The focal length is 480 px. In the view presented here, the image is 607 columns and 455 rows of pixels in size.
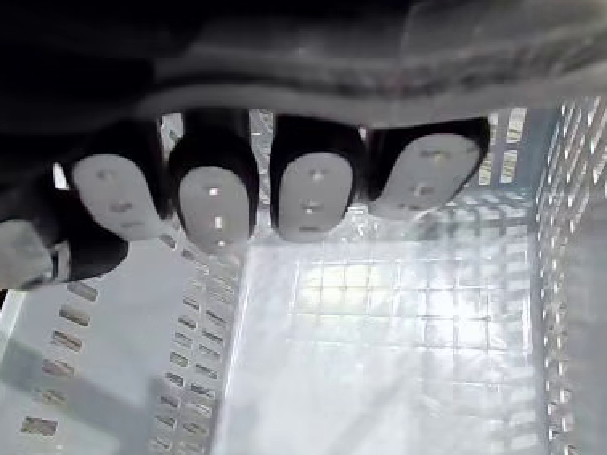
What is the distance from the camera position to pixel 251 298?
0.378m

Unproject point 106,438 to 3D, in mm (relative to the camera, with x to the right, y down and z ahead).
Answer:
(-103, 112, 237)

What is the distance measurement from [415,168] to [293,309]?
0.290 metres

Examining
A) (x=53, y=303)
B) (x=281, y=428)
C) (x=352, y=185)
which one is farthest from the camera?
(x=281, y=428)

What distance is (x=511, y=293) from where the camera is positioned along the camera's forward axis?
34.5 centimetres

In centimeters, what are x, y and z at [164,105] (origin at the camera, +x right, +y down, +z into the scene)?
(-1.9, -1.7, 6.5)

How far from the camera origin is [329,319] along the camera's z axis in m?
0.360

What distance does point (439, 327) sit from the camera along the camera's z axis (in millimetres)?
345

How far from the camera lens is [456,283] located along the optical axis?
1.162 ft

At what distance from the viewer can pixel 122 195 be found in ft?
0.274

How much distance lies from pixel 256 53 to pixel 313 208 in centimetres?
4.0

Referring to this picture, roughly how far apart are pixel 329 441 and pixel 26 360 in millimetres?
208

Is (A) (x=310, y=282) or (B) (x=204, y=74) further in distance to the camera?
(A) (x=310, y=282)

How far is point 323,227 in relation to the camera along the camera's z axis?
0.103 metres

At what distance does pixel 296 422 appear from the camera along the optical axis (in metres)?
0.332

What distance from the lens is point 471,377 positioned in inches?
12.96

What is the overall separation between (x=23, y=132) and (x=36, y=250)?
3.4 cm

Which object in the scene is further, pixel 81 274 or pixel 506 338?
pixel 506 338

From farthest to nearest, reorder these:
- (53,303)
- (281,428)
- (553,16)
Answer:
(281,428) → (53,303) → (553,16)

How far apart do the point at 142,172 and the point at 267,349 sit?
0.295m

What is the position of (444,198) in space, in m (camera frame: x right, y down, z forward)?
(0.025, -0.005, 0.098)

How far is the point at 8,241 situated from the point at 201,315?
10.13 inches

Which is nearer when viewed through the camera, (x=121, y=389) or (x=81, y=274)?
(x=81, y=274)
